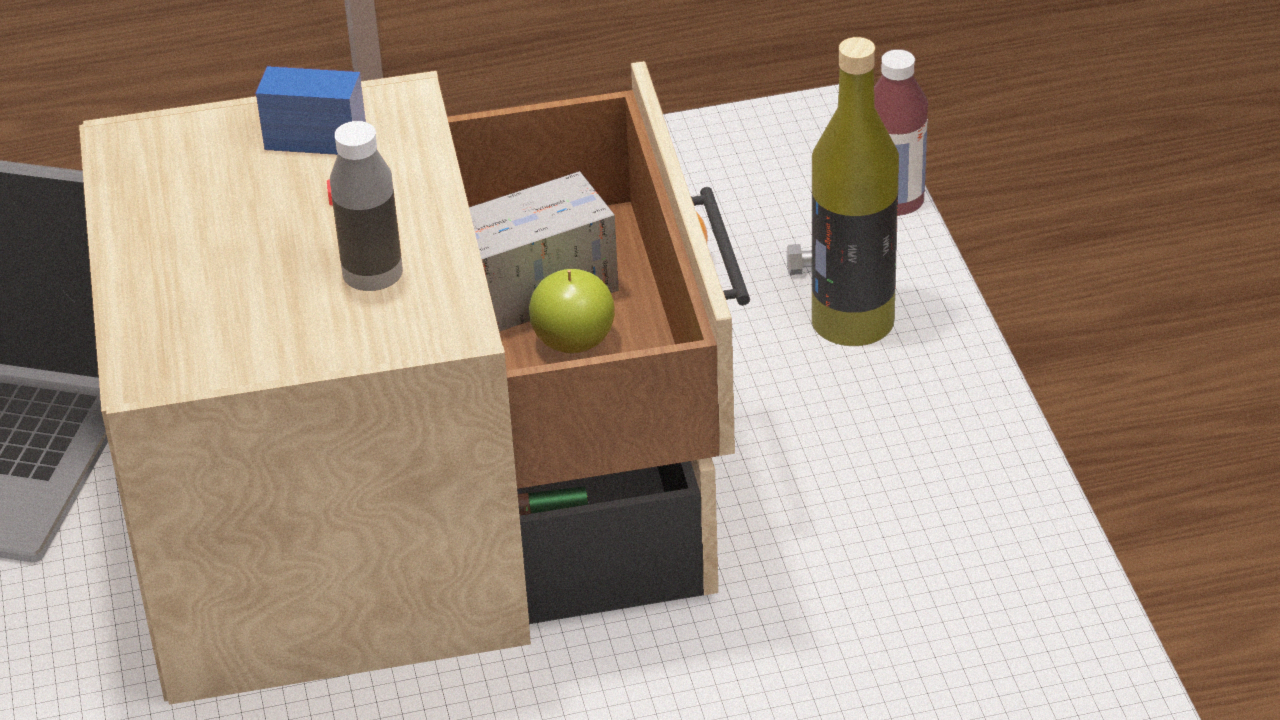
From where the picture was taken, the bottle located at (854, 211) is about 2.50 m away.
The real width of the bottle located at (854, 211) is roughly 0.07 m.
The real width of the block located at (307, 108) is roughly 0.08 m.
